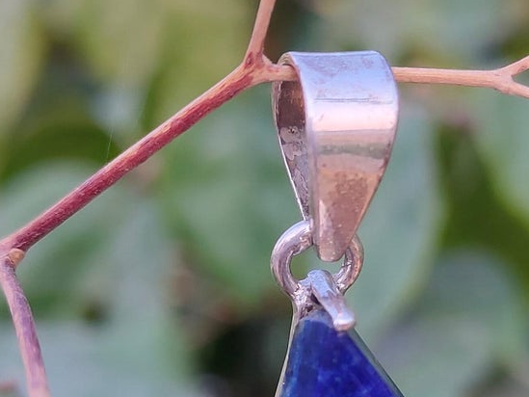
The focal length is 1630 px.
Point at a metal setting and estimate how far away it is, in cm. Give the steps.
Position in the image: (335, 138)
Edges: (339, 51), (345, 287)
Size in the image = √((345 − 339)² + (287 − 51)²) = 236 px
Physical size ≈ 1.4 cm
Depth = focal length × physical size / size in the image = 1630 × 1.4 / 236 = 9.7 cm
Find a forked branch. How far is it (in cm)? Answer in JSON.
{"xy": [120, 164], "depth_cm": 9.1}
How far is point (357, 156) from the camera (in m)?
0.100
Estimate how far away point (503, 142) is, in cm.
22.0
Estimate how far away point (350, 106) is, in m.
0.098
